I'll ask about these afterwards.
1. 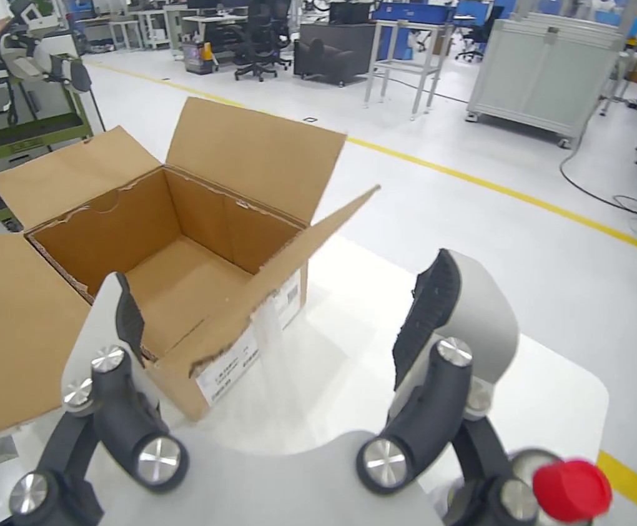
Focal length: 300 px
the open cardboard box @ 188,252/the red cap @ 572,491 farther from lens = open cardboard box
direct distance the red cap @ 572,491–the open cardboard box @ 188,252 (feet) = 2
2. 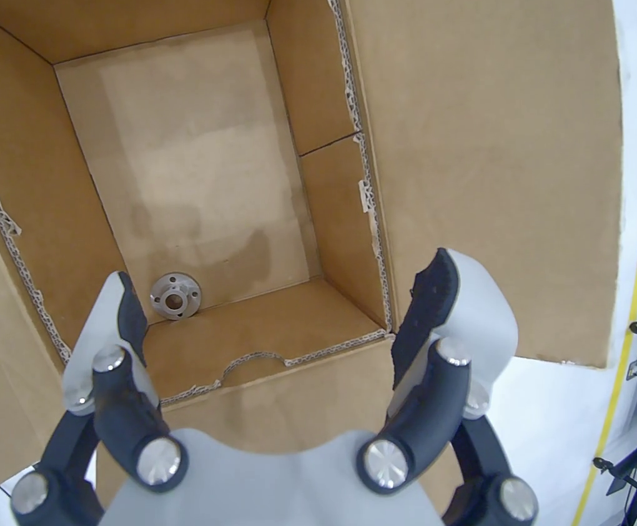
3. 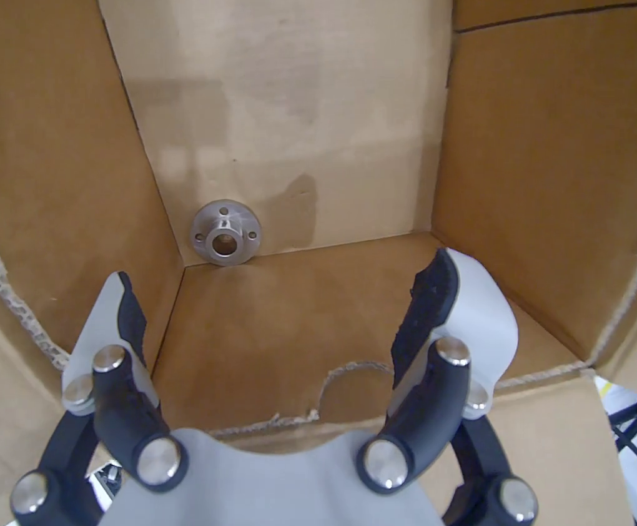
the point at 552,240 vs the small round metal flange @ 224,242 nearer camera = point at 552,240
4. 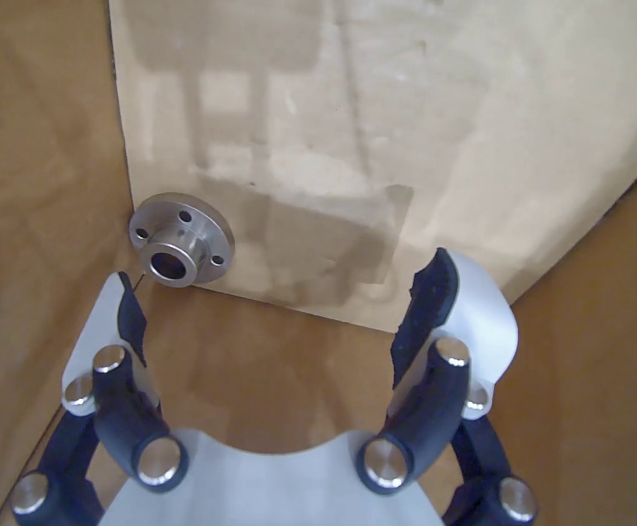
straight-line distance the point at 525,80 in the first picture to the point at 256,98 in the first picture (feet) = 9
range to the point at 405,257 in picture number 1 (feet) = 5
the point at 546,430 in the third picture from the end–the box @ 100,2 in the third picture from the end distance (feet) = 8
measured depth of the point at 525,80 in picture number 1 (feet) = 9
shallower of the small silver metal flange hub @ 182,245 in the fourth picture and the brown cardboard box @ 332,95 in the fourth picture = brown cardboard box
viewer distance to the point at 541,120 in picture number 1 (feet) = 9
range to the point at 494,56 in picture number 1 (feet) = 9
